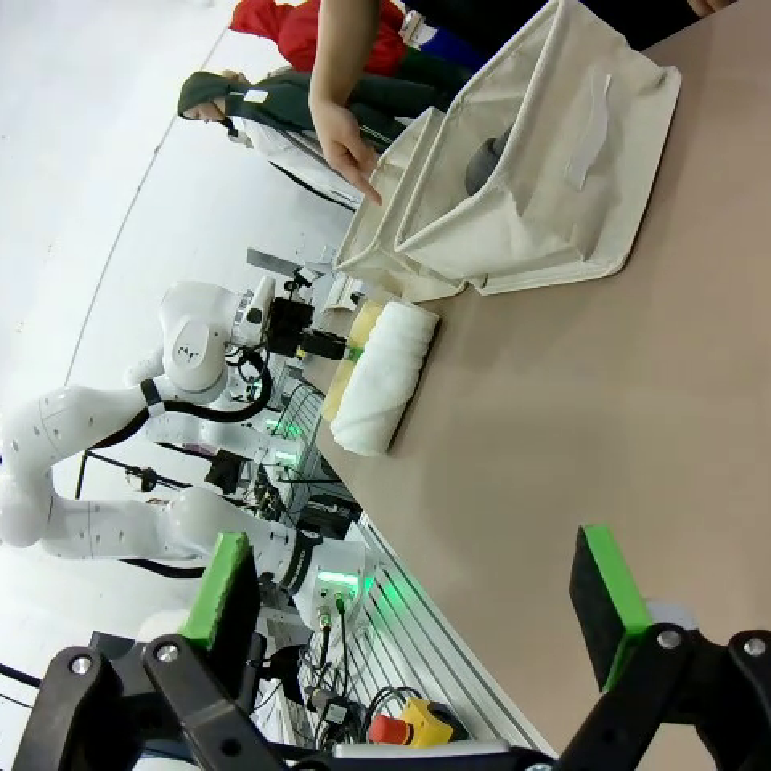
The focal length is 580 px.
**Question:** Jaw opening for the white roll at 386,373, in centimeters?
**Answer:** roughly 8.2cm

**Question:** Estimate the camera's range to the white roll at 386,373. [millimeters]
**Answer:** roughly 748mm

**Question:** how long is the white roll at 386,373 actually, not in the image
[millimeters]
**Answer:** roughly 207mm

